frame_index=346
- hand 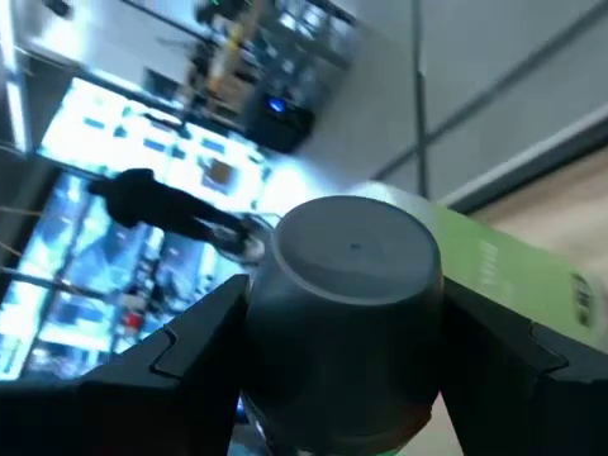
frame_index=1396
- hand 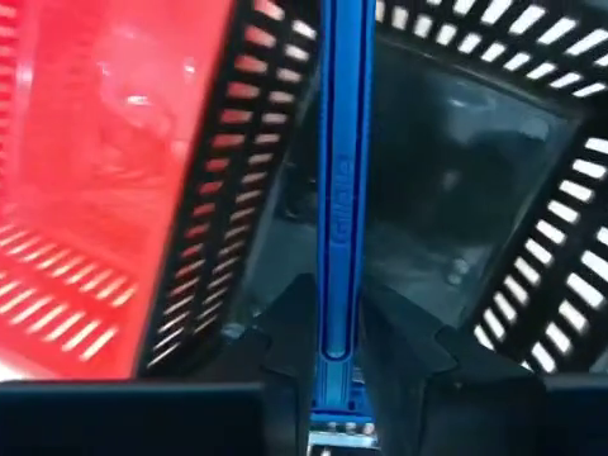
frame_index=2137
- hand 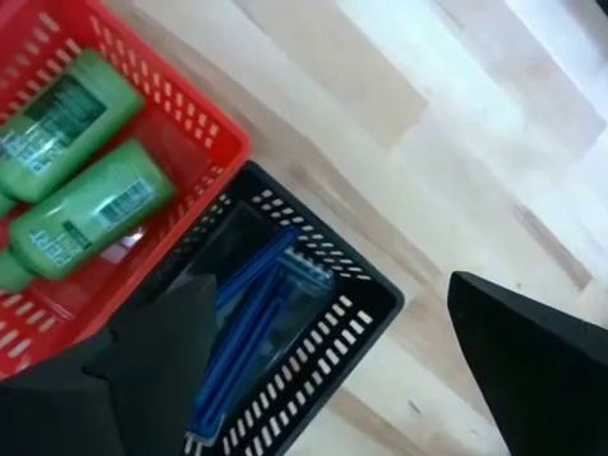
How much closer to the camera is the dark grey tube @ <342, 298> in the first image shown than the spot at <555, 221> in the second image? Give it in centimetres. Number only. 4.4
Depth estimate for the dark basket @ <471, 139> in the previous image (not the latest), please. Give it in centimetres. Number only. 13.3
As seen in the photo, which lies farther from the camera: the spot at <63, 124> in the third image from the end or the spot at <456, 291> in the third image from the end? spot at <63, 124> in the third image from the end
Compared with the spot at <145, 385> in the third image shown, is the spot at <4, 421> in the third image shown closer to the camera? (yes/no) Yes
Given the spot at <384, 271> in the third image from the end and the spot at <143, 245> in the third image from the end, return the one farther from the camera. spot at <143, 245> in the third image from the end
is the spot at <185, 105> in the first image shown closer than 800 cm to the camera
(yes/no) Yes
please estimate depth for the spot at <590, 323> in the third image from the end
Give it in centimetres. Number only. 30.7
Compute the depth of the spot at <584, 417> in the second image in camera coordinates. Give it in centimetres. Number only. 3.6
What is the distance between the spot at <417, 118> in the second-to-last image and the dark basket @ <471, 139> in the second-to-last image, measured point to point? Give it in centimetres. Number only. 1.9
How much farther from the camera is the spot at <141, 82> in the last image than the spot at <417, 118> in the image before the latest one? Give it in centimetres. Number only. 7.8
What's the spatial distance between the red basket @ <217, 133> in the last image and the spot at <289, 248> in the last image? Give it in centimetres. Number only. 8.1
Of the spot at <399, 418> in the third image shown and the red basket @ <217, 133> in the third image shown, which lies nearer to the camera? red basket @ <217, 133> in the third image shown
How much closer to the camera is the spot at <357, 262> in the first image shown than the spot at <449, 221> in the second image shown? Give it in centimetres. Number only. 5.7
